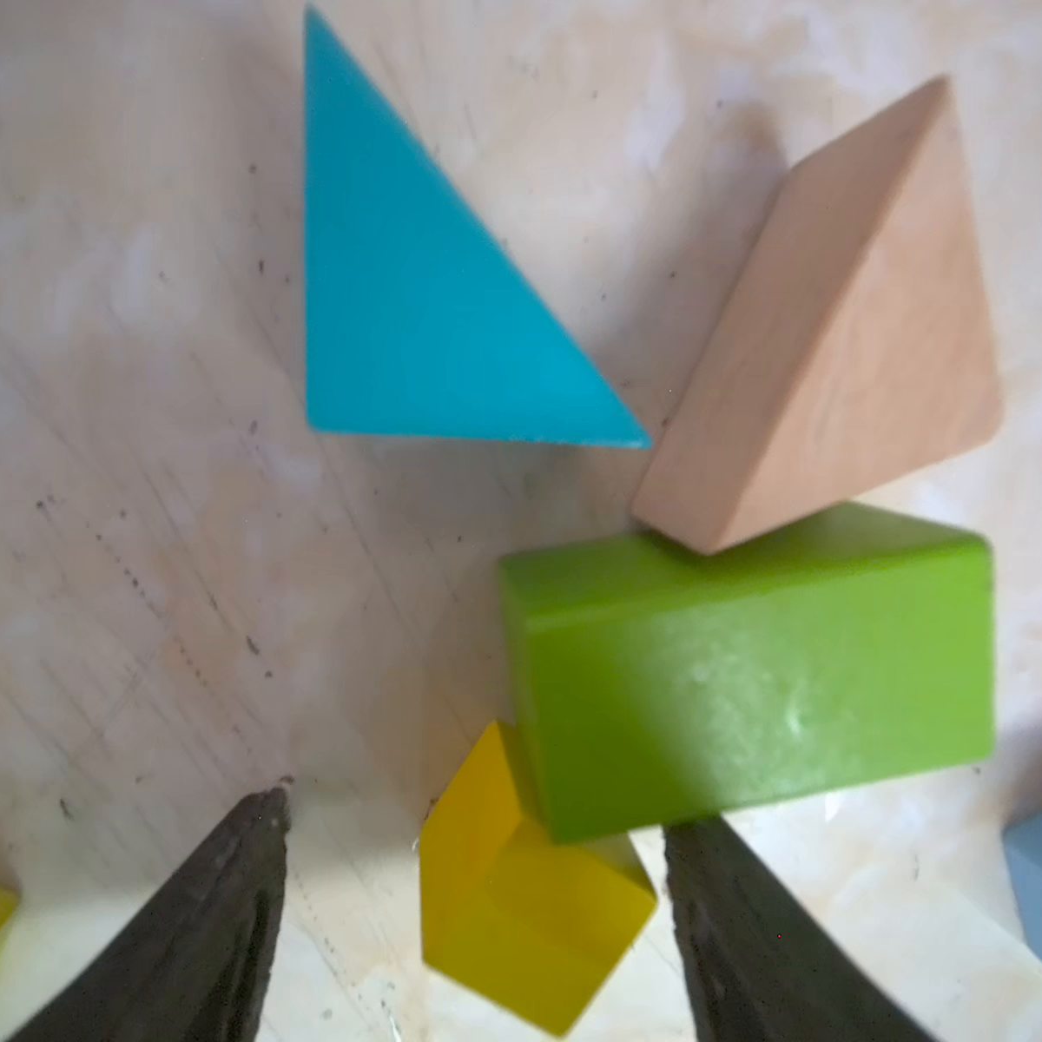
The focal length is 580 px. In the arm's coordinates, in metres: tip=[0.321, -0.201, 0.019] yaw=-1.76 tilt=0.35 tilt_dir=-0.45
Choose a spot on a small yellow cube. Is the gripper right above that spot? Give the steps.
Small yellow cube: pixel (524, 901)
Spot straight below the gripper: (463, 828)
Offset right in the picture ≈ 0.007 m
Offset up in the picture ≈ 0.002 m
Picture right, in the arm's axes = (cos(yaw), sin(yaw)) = (cos(-1.76), sin(-1.76)) = (-0.188, -0.982)
Picture up, in the arm's axes = (-sin(yaw), cos(yaw)) = (0.982, -0.188)
Move = offset right × picture right + offset up × picture up = 0.007 × (-0.188, -0.982) + 0.002 × (0.982, -0.188) = (0.001, -0.007) m
Target = tip + move = (0.321, -0.201) + (0.001, -0.007) = (0.322, -0.208) m
Distance to move = √(0.001² + (-0.007)²) = 0.007 m
Lined up (within 0.02 m)? 0.007 < 0.02, so yes
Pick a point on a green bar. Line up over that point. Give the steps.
Green bar: pixel (752, 666)
Spot straight below the gripper: (463, 828)
Offset right in the picture ≈ 0.033 m
Offset up in the picture ≈ 0.035 m
Picture right, in the arm's axes = (cos(yaw), sin(yaw)) = (cos(-1.76), sin(-1.76)) = (-0.188, -0.982)
Picture up, in the arm's axes = (-sin(yaw), cos(yaw)) = (0.982, -0.188)
Move = offset right × picture right + offset up × picture up = 0.033 × (-0.188, -0.982) + 0.035 × (0.982, -0.188) = (0.028, -0.039) m
Target = tip + move = (0.321, -0.201) + (0.028, -0.039) = (0.349, -0.240) m
Distance to move = √(0.028² + (-0.039)²) = 0.048 m
Lined up to begin with (within 0.02 m)? 0.048 ≥ 0.02, so no
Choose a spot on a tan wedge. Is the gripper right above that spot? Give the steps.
Tan wedge: pixel (832, 342)
Spot straight below the gripper: (463, 828)
Offset right in the picture ≈ 0.040 m
Offset up in the picture ≈ 0.071 m
Picture right, in the arm's axes = (cos(yaw), sin(yaw)) = (cos(-1.76), sin(-1.76)) = (-0.188, -0.982)
Picture up, in the arm's axes = (-sin(yaw), cos(yaw)) = (0.982, -0.188)
Move = offset right × picture right + offset up × picture up = 0.040 × (-0.188, -0.982) + 0.071 × (0.982, -0.188) = (0.062, -0.053) m
Target = tip + move = (0.321, -0.201) + (0.062, -0.053) = (0.383, -0.254) m
Distance to move = √(0.062² + (-0.053)²) = 0.082 m
Lined up (within 0.02 m)? 0.082 ≥ 0.02, so no
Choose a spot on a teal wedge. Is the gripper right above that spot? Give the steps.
Teal wedge: pixel (418, 299)
Spot straight below the gripper: (463, 828)
Offset right in the picture ≈ -0.007 m
Offset up in the picture ≈ 0.074 m
Picture right, in the arm's axes = (cos(yaw), sin(yaw)) = (cos(-1.76), sin(-1.76)) = (-0.188, -0.982)
Picture up, in the arm's axes = (-sin(yaw), cos(yaw)) = (0.982, -0.188)
Move = offset right × picture right + offset up × picture up = -0.007 × (-0.188, -0.982) + 0.074 × (0.982, -0.188) = (0.074, -0.007) m
Target = tip + move = (0.321, -0.201) + (0.074, -0.007) = (0.395, -0.208) m
Distance to move = √(0.074² + (-0.007)²) = 0.074 m
Lined up (within 0.02 m)? 0.074 ≥ 0.02, so no
